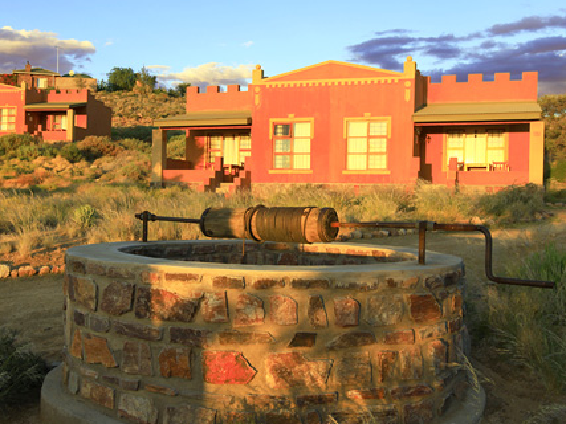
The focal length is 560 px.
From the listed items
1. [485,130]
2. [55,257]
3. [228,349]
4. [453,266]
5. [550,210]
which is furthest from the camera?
[485,130]

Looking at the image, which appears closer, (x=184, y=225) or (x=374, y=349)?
(x=374, y=349)

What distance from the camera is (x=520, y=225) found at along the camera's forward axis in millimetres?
13728

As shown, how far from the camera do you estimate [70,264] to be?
13.3 feet

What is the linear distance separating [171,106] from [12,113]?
20631 mm

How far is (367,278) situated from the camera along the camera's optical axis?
3.54 meters

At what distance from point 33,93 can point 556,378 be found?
115 feet

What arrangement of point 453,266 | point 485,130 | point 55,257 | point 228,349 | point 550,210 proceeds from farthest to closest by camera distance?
point 485,130
point 550,210
point 55,257
point 453,266
point 228,349

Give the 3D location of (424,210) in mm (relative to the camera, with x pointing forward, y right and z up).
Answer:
(14110, 3457, 54)

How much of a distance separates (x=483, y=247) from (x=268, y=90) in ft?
39.5

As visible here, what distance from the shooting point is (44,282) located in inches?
335

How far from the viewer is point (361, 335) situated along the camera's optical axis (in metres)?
3.54

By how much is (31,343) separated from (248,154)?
18128 mm

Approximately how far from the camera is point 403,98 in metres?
19.2

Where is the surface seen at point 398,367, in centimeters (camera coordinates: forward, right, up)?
(363, 72, -98)

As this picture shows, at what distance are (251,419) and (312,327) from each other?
2.12ft

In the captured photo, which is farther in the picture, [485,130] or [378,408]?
[485,130]

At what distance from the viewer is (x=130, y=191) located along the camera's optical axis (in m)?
18.3

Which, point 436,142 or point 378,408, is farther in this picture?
point 436,142

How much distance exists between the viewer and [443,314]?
3919 mm

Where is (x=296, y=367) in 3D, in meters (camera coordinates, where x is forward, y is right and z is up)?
(3.44, 0.08, -0.94)

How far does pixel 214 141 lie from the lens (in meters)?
23.7

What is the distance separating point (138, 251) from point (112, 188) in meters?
15.8
